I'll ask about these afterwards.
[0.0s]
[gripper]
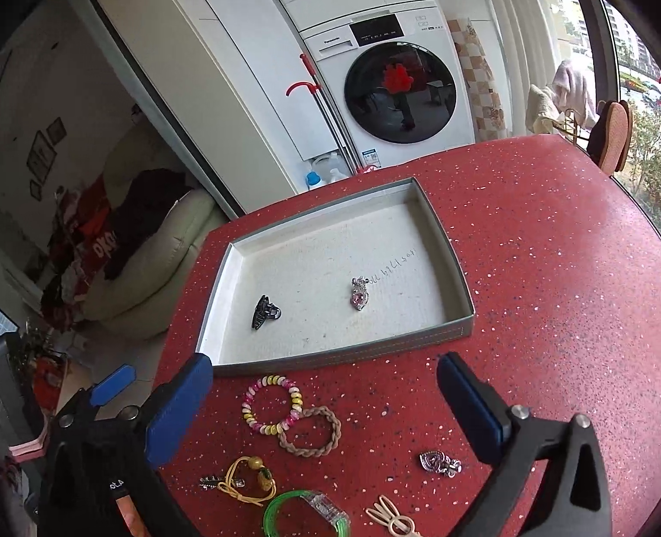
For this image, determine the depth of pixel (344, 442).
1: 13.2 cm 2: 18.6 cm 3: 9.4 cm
2: 18.6 cm
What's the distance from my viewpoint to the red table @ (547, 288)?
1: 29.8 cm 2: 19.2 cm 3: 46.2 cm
2: 19.2 cm
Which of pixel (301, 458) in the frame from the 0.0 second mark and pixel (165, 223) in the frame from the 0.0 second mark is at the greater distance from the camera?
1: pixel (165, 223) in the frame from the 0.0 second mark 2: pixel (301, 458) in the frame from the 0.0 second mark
1: pixel (165, 223) in the frame from the 0.0 second mark
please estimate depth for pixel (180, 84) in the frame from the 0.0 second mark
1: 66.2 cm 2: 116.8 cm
1: 66.2 cm
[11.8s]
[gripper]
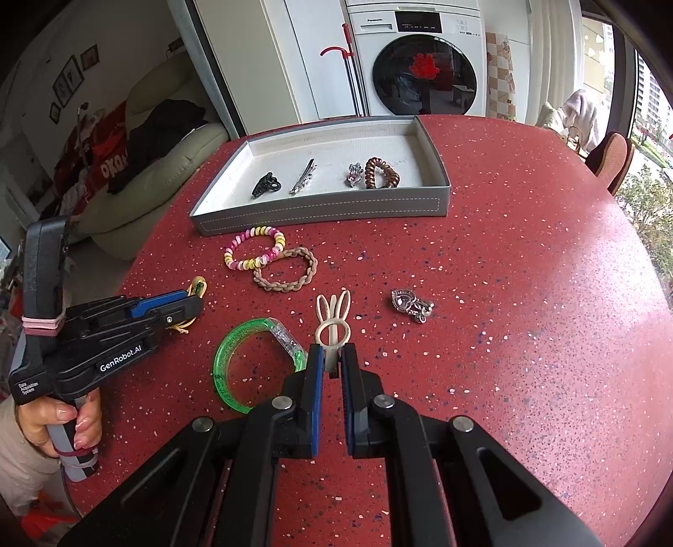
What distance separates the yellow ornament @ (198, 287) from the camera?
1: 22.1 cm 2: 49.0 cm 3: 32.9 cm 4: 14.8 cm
1: 22.1 cm
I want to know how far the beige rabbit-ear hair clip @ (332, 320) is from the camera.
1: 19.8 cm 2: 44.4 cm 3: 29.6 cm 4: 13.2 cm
4: 13.2 cm
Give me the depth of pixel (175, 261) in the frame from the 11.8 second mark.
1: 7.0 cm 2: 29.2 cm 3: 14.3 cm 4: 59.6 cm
2: 29.2 cm
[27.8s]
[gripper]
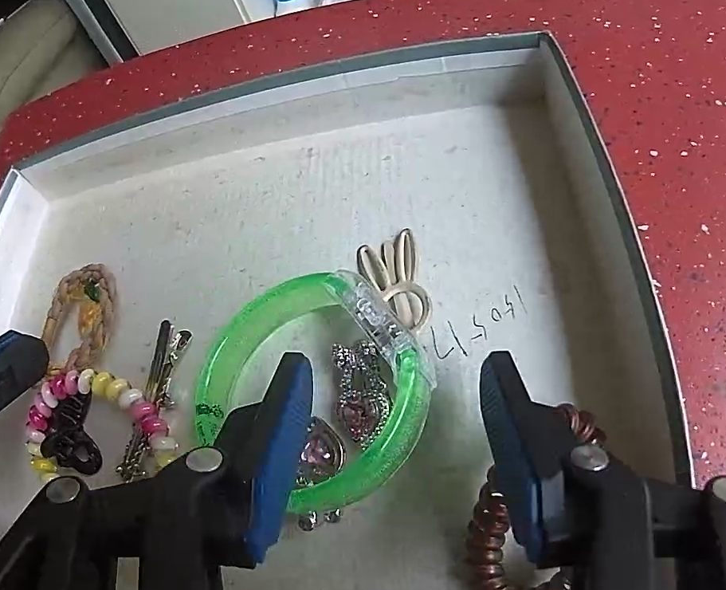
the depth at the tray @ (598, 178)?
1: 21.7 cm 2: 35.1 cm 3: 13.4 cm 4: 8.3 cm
3: 13.4 cm
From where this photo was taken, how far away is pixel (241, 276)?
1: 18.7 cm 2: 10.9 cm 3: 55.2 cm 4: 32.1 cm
1: 18.7 cm
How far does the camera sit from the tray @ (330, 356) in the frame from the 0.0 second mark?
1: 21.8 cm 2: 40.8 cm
1: 21.8 cm
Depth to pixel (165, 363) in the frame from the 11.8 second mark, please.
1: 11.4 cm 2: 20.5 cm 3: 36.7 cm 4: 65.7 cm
2: 20.5 cm
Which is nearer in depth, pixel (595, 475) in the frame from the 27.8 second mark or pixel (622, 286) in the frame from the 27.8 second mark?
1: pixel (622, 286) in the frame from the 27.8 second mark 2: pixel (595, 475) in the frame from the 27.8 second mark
2: pixel (595, 475) in the frame from the 27.8 second mark
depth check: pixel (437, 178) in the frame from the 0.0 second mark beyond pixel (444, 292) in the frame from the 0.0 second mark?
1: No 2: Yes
2: Yes
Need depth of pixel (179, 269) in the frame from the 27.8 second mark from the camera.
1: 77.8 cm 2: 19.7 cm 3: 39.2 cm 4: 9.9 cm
2: 19.7 cm
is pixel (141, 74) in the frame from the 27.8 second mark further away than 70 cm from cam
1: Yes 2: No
2: No
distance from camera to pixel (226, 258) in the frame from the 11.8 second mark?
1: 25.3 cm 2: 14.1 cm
1: 25.3 cm
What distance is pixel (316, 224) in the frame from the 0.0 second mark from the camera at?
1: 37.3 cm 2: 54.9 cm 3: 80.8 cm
1: 37.3 cm
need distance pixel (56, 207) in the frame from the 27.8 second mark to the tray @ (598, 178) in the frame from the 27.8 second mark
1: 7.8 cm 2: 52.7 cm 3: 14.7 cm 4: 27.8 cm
4: 27.8 cm
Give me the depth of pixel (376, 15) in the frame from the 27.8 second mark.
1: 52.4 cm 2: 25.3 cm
2: 25.3 cm
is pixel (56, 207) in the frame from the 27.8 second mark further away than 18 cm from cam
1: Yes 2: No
1: Yes
